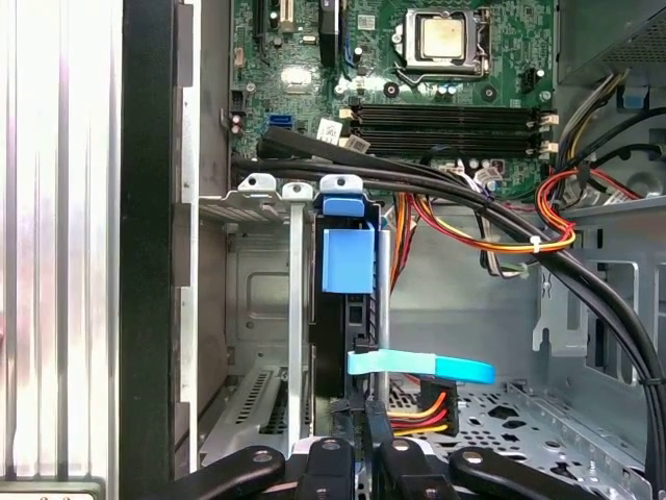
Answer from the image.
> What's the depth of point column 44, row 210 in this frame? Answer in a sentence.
In camera coordinates, point column 44, row 210 has a depth of 32.1 centimeters.
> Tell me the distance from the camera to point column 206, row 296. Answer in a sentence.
Point column 206, row 296 lies at roughly 26.1 centimeters from the camera.
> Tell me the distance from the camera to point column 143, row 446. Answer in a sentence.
Point column 143, row 446 lies at roughly 15.0 centimeters from the camera.
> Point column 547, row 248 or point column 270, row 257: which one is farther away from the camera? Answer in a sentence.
Between point column 270, row 257 and point column 547, row 248, the one that lies farther from the camera is point column 270, row 257.
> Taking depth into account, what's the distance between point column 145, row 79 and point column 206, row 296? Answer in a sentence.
Point column 206, row 296 lies at a distance from point column 145, row 79 of about 14.4 centimeters.
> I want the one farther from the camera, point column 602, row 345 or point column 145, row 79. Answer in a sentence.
In this photo, of point column 602, row 345 and point column 145, row 79, the more distant one is point column 602, row 345.
